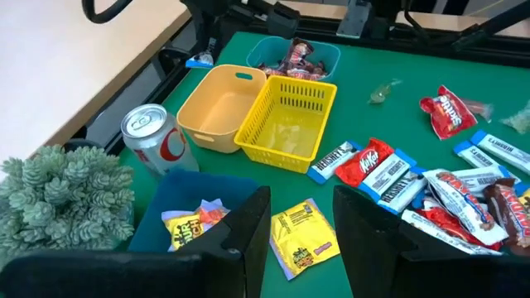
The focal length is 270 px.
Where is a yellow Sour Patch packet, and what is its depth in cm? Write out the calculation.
Location: (304, 244)
Edges: (273, 251), (328, 224)
Span in pixels = sqrt((328 - 273)^2 + (251 - 224)^2) = 61 px
Physical span ≈ 7.7 cm
Depth = focal length * physical span / span in pixels = 270 * 7.7 / 61 = 34.1 cm
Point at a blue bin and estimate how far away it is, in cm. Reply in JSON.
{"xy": [269, 50], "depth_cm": 52.5}
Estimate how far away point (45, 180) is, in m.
0.26
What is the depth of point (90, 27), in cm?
68.5
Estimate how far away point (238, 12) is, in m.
0.30
